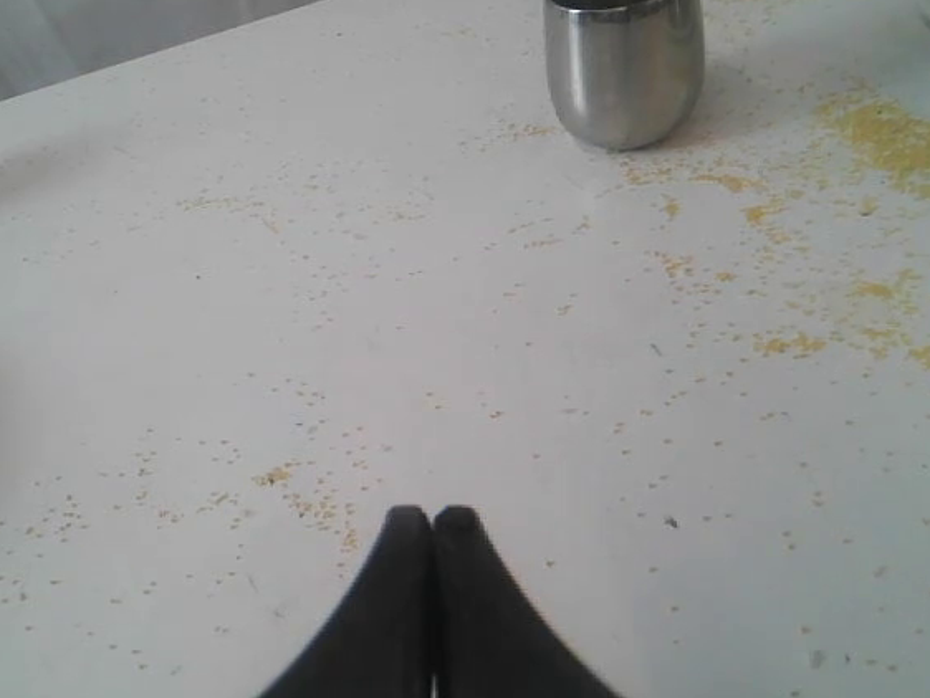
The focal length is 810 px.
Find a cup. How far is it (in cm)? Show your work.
Pixel: (626, 47)
Edge pixels: (548, 69), (704, 69)
Span in the image = 704 - 548 = 156 px
True span ≈ 7.1 cm
Distance from the camera = focal length * true span / span in the image = 810 * 7.1 / 156 = 36.9 cm
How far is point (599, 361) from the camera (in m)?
0.310
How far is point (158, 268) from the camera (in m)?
0.436
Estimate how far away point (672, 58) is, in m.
0.364
